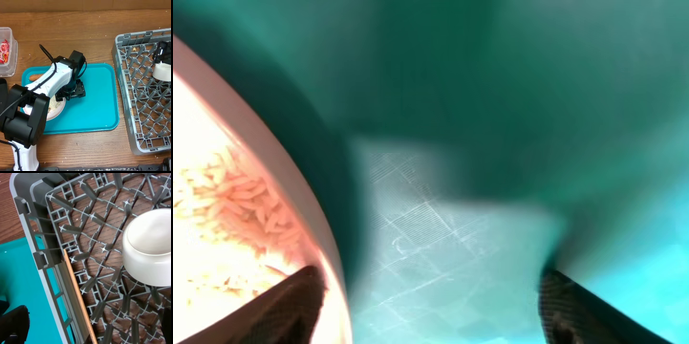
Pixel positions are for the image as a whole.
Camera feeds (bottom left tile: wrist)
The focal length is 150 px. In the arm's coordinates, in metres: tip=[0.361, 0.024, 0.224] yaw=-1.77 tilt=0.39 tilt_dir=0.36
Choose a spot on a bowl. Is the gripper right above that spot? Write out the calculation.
Bowl: pixel (164, 261)
Where the gripper would land: (119, 263)
Gap right in the picture ≈ 0.061 m
Gap up in the picture ≈ 0.022 m
Picture right, in the arm's axes = (cos(yaw), sin(yaw)) = (cos(-1.77), sin(-1.77)) = (-0.198, -0.980)
Picture up, in the arm's axes = (-sin(yaw), cos(yaw)) = (0.980, -0.198)
Move = gap right × picture right + gap up × picture up = 0.061 × (-0.198, -0.980) + 0.022 × (0.980, -0.198) = (0.009, -0.064) m
Goal = tip + move = (0.361, 0.024) + (0.009, -0.064) = (0.370, -0.040) m
Length of the move = √(0.009² + (-0.064)²) = 0.065 m
Lined up (within 0.02 m)? 0.065 ≥ 0.02, so no
